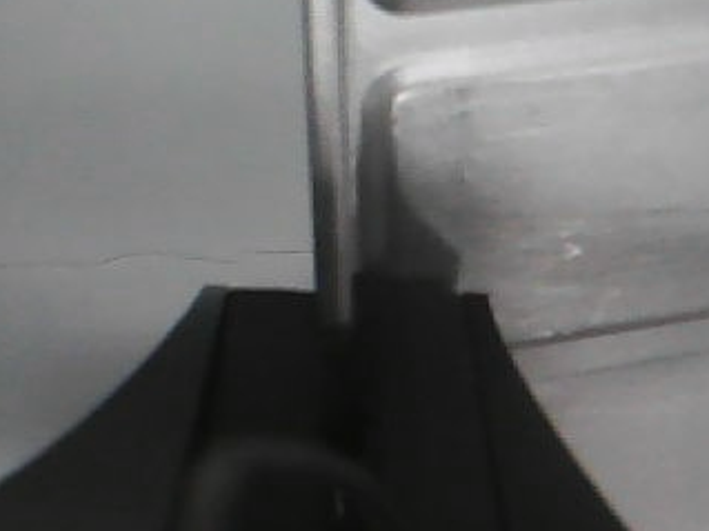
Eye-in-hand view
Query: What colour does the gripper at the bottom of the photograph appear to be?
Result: The gripper appears to be black.
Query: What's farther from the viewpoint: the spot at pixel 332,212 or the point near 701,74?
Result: the point near 701,74
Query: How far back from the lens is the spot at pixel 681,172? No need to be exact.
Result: 147 millimetres
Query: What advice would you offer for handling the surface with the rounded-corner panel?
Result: Approach it slowly and make contact gently, so that its surface is not scratched.
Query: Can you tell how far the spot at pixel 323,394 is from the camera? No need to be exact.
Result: 105 millimetres
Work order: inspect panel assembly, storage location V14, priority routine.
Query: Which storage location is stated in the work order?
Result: Location V14
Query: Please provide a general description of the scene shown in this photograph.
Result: A dark gripper reaches in from the bottom of a blurry, mostly grey view. On the left is a plain pale surface with a thin, irregular line across it, and on the right is a shiny, metallic-looking surface with a rounded-corner panel. A narrow upright strip or rim separates the two sides.
